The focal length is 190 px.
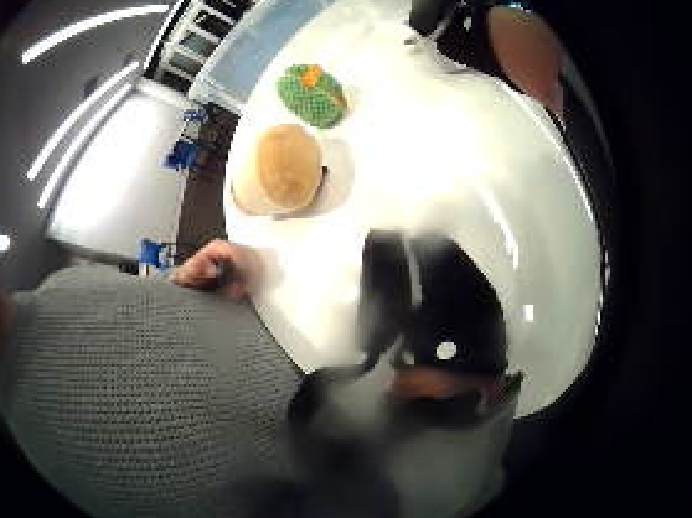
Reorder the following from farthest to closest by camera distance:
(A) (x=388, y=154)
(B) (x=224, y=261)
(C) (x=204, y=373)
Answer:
(B) (x=224, y=261) → (A) (x=388, y=154) → (C) (x=204, y=373)

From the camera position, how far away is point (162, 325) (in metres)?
0.13

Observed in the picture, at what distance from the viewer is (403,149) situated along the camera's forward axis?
6.86 inches

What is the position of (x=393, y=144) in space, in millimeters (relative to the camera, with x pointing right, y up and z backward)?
(54, 114, -180)

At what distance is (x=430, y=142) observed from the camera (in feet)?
0.52

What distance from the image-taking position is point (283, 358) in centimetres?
21.2

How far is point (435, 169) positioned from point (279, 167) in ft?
0.48

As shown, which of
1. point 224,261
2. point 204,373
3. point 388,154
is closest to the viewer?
point 204,373

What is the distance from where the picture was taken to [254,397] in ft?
0.47

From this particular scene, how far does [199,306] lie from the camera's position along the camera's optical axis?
0.638 feet

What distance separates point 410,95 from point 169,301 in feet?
1.23

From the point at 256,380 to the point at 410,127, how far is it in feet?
0.97

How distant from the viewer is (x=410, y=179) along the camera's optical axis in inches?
6.65

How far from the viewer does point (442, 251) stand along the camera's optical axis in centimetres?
14.8

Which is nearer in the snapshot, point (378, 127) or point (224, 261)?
point (378, 127)

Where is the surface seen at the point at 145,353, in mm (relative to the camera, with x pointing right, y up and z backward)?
(-158, -91, -96)

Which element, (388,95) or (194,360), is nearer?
(194,360)

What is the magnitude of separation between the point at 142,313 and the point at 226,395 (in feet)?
0.39

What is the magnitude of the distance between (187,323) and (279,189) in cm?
17.9

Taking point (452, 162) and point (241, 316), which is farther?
point (241, 316)

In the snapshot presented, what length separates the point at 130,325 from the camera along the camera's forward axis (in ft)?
0.33

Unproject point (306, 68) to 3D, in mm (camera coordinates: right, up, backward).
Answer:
(-31, 229, -160)
